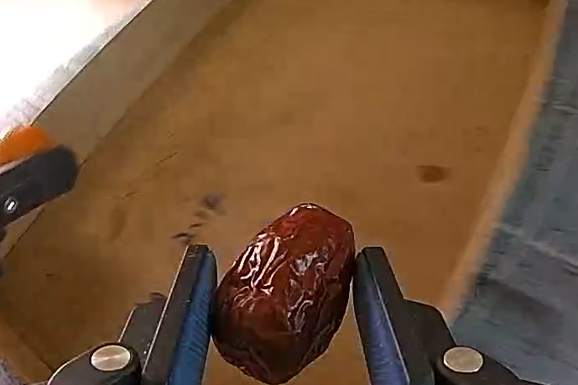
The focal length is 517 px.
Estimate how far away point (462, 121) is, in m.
0.220
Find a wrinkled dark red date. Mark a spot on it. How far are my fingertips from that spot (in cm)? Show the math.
Where the fingertips would meet: at (284, 269), depth ~ 12.9 cm
Wrinkled dark red date: at (282, 289), depth ~ 10.3 cm
Ahead = object depth - fingertip depth = 10.3 - 12.9 = -2.6 cm
Right of the fingertips ~ 0.0 cm
Down from the fingertips ~ -0.3 cm
Distance = sqrt(ahead**2 + right**2 + down**2) = sqrt((-2.6)**2 + 0.0**2 + (-0.3)**2) = 2.6 cm
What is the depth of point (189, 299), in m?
0.094
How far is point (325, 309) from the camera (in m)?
0.105
